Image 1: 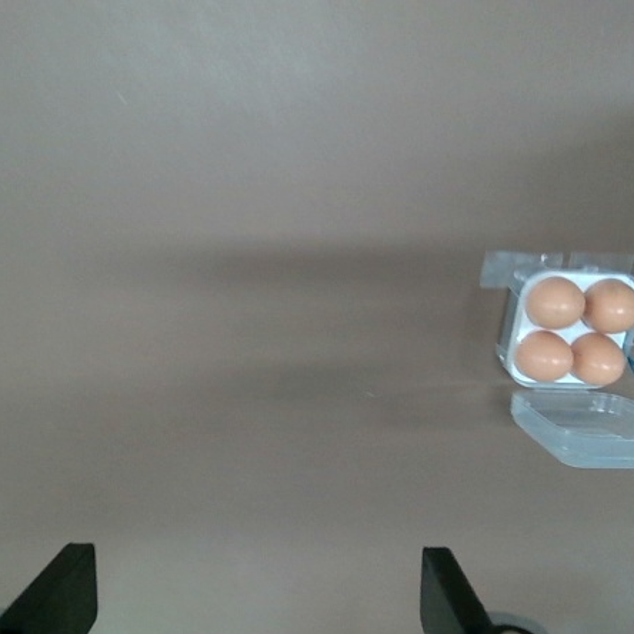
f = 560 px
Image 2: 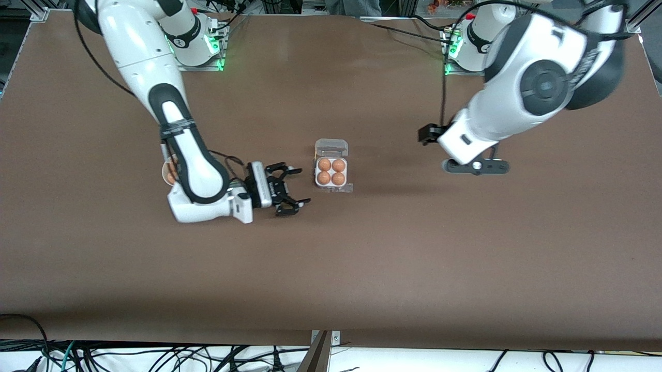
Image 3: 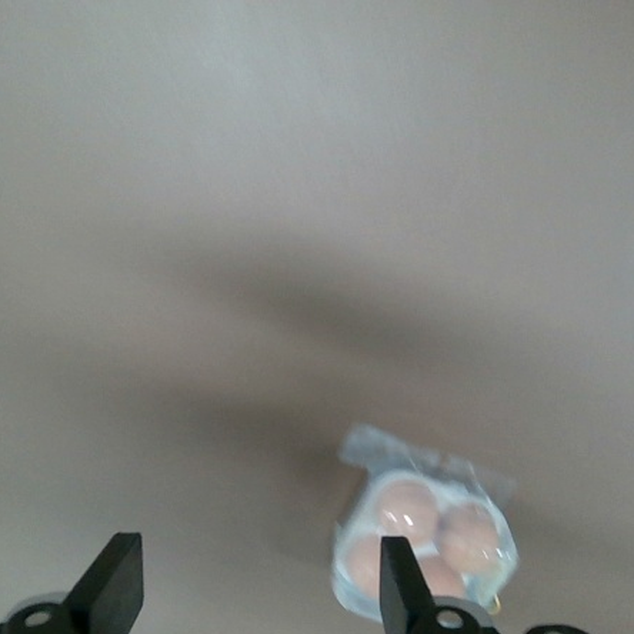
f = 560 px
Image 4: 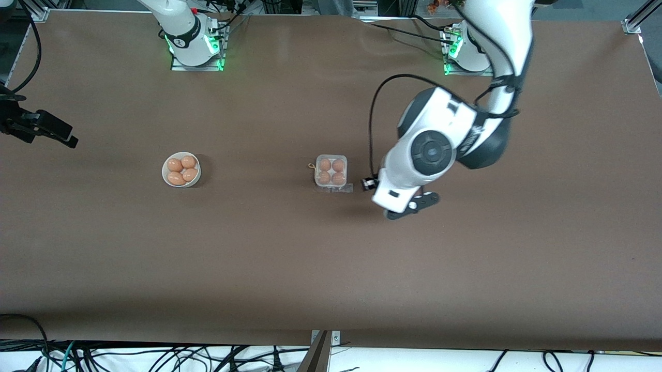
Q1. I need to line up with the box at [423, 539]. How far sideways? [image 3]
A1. 9.5 centimetres right

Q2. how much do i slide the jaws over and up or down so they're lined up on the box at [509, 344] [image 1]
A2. 18.8 centimetres right and 3.9 centimetres up

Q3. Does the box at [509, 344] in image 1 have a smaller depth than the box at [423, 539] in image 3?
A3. No

